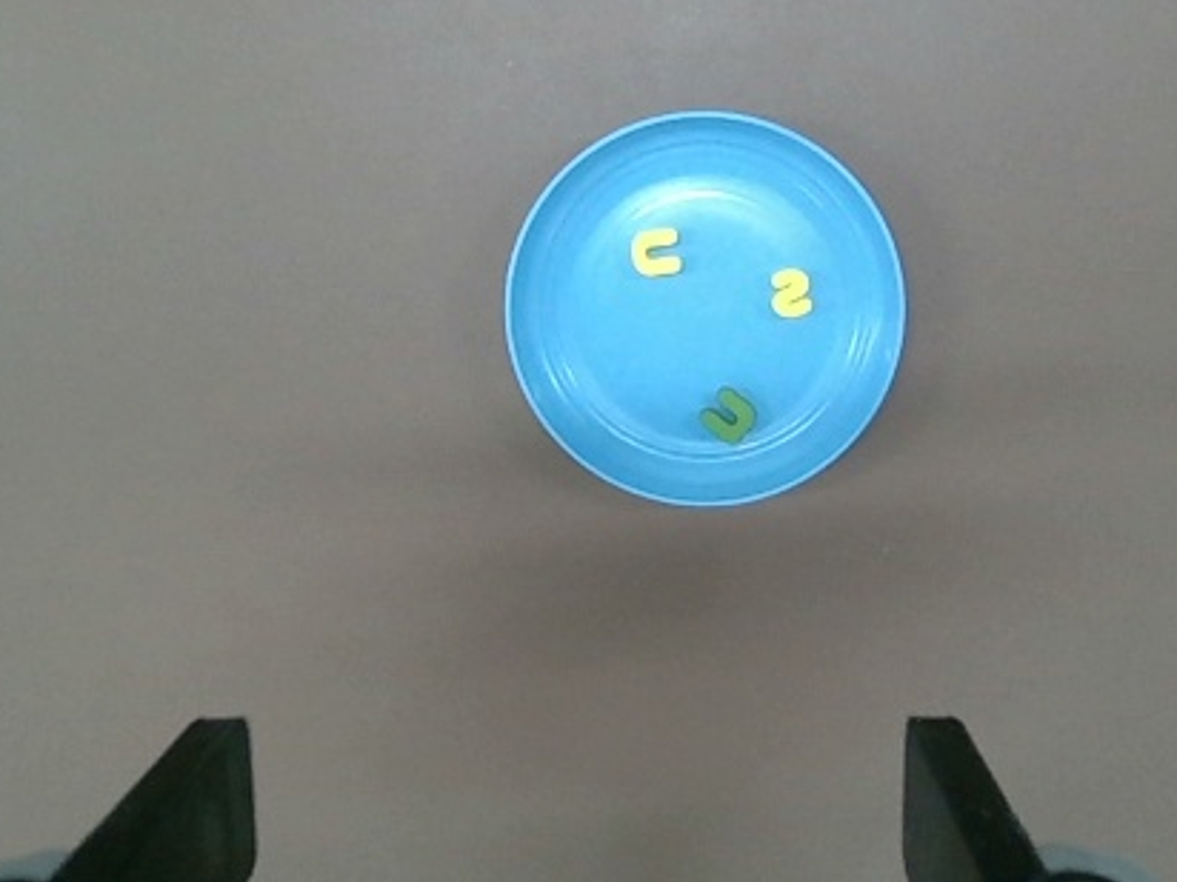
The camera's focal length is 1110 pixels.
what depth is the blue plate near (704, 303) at That's 56.7 cm.
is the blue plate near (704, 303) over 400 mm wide no
